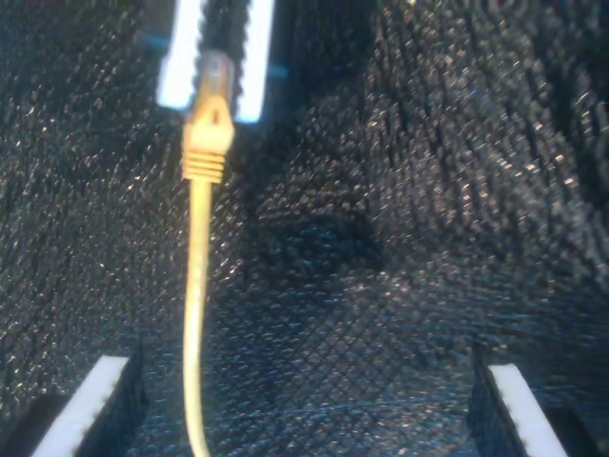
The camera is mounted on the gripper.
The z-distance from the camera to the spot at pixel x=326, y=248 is 41.3 cm.
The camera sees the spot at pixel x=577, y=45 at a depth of 42.9 cm.
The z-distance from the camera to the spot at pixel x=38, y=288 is 41.9 cm.
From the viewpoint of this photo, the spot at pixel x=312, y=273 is 41.0 cm away.
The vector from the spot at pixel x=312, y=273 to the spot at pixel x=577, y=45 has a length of 25.6 cm.
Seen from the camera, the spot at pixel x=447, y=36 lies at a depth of 43.4 cm.
